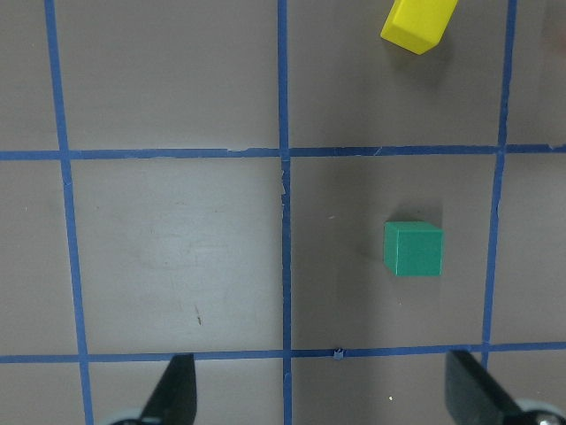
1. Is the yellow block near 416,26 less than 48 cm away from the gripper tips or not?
Yes
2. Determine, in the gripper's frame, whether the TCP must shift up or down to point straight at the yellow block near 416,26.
Up
